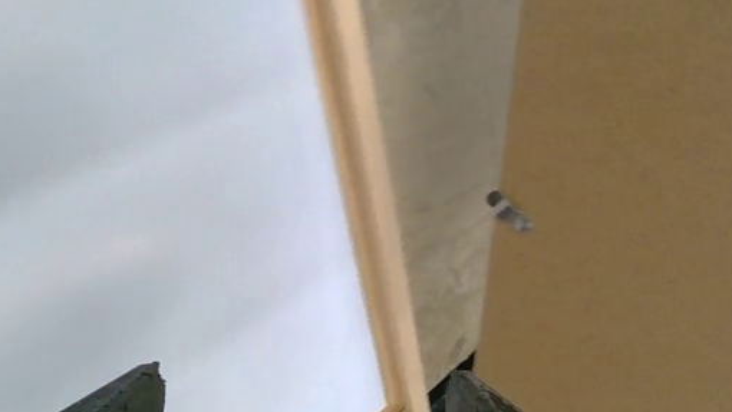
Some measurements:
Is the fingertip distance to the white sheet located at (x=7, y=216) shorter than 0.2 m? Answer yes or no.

yes

